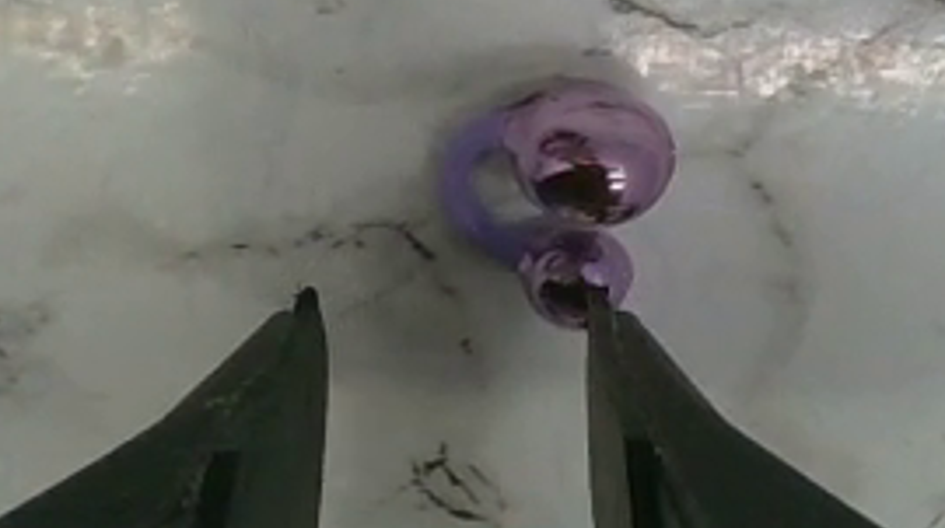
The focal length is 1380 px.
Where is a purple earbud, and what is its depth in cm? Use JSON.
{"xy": [589, 152], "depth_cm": 15.5}
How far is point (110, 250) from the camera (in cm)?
16.4
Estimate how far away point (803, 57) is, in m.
0.161
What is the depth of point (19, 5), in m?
0.152
